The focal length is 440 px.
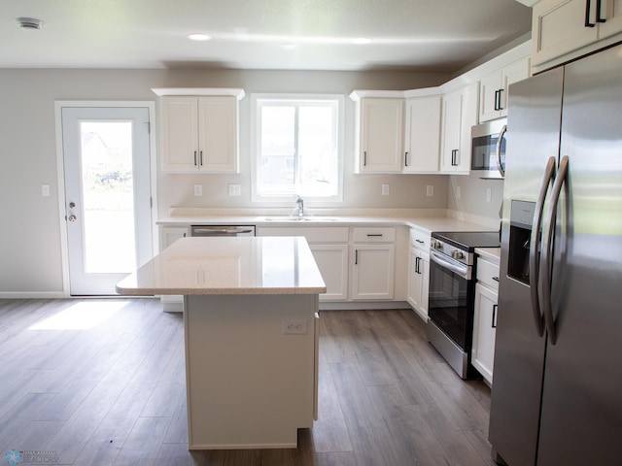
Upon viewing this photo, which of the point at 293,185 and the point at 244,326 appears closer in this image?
the point at 244,326

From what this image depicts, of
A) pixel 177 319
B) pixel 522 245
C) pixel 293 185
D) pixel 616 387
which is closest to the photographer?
pixel 616 387

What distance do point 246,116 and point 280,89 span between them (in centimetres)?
45

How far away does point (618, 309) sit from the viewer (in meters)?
1.31

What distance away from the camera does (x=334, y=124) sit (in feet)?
15.5

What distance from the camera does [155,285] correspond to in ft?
5.84

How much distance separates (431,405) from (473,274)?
0.83m

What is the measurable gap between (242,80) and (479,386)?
358 centimetres

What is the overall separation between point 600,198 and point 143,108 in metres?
4.28

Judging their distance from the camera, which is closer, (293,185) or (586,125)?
(586,125)

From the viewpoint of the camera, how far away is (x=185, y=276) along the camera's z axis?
1961 mm

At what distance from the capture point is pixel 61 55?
4.01 meters

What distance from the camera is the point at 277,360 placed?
2078 millimetres

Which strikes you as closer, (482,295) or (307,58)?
(482,295)

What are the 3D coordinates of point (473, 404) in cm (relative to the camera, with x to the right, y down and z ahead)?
(95, 101, 259)

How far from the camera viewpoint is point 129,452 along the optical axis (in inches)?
82.8

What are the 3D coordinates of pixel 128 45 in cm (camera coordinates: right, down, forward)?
(-151, -156, 366)

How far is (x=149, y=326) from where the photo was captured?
3855 millimetres

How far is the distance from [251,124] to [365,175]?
1.32 m

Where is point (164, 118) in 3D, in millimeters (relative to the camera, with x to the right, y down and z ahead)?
(-1407, -1099, 4246)

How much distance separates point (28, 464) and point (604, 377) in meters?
2.37

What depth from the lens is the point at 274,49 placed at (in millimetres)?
3762

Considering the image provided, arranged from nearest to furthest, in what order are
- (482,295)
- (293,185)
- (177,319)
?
1. (482,295)
2. (177,319)
3. (293,185)
